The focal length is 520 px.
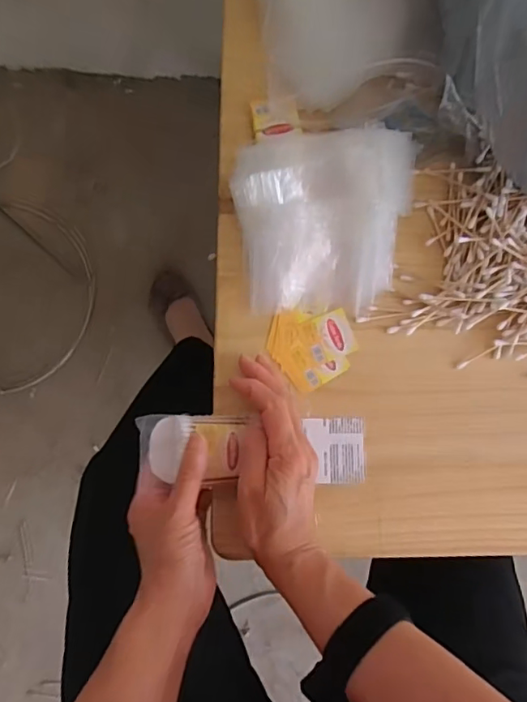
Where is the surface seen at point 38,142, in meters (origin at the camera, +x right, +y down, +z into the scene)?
(-0.406, -0.377, 0.943)

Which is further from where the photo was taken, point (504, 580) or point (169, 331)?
point (169, 331)

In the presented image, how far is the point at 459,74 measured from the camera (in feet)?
1.321

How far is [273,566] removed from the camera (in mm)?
364

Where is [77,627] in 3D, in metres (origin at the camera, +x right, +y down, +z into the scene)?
(-0.169, 0.251, 0.480)

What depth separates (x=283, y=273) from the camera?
433 millimetres

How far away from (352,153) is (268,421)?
0.734 ft

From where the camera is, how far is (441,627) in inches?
19.39

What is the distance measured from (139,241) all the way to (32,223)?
0.193m

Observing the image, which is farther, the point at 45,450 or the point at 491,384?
the point at 45,450

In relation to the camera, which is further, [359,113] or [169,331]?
[169,331]

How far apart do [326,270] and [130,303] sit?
57.6 centimetres

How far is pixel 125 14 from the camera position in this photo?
88.1 cm

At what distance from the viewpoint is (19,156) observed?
0.937 meters

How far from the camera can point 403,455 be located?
441mm

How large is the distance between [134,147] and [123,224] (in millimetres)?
154

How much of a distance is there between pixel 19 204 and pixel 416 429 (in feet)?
2.668

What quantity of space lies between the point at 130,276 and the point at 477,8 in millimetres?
691

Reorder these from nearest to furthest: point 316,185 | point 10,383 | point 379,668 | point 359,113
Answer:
1. point 379,668
2. point 316,185
3. point 359,113
4. point 10,383

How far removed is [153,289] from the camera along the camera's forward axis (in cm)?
90.0

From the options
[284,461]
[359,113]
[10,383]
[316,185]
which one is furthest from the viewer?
[10,383]

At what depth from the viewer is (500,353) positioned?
0.452 metres

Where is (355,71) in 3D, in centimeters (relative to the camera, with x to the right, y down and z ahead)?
(7.9, -24.0, 44.7)
